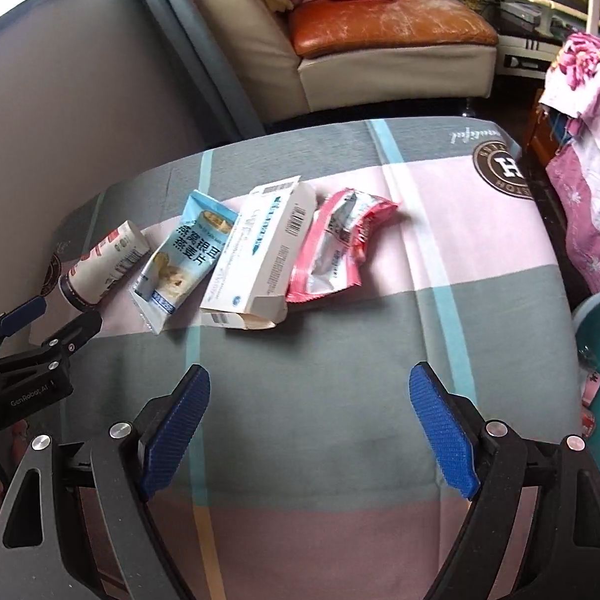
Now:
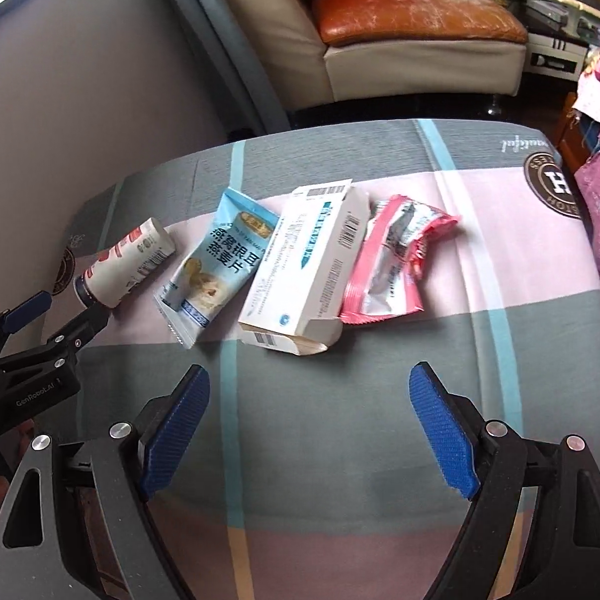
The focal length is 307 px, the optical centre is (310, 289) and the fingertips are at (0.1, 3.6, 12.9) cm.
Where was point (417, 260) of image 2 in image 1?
[360, 244]
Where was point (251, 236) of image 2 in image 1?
[213, 232]
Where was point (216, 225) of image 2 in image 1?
[182, 223]
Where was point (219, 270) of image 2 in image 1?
[184, 263]
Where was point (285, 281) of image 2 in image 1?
[238, 267]
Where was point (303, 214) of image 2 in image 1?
[258, 209]
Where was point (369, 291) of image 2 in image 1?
[312, 272]
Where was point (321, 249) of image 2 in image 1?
[269, 237]
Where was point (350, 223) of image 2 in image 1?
[297, 214]
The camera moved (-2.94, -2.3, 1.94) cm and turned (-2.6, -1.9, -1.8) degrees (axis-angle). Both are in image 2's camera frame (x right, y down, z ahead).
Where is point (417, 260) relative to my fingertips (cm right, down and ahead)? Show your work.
Same point in image 1: (360, 244)
Lens distortion: too large to triangulate
Depth by eye ≈ 20.8 cm
Right of the camera ≈ 7.6 cm
Down from the camera ≈ -2.0 cm
From the fingertips = (right, down, depth) - fingertips = (7.6, -2.0, 20.8) - (0.1, 3.6, 12.9) = (7.5, -5.6, 7.9) cm
If I closed now, would that point be between the fingertips? no
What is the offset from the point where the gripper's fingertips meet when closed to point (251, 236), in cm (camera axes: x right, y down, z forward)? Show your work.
Same point in image 1: (213, 232)
Lens distortion: too large to triangulate
Depth by eye ≈ 25.0 cm
Right of the camera = (x - centre x) * depth / focal length = (251 - 310) * 25.0 / 307 = -4.8 cm
Down from the camera = (y - centre y) * depth / focal length = (236 - 289) * 25.0 / 307 = -4.3 cm
From the fingertips = (right, down, depth) - fingertips = (-4.8, -4.3, 25.0) - (0.1, 3.6, 12.9) = (-4.9, -7.9, 12.1) cm
If I closed now, would that point be between the fingertips? no
